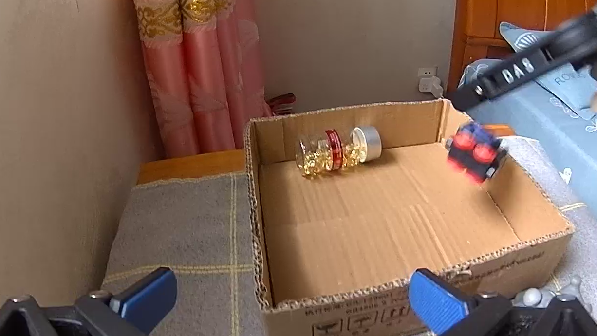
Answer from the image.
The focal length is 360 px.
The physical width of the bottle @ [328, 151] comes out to 4 centimetres.
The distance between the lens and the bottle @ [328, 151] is 38 centimetres.
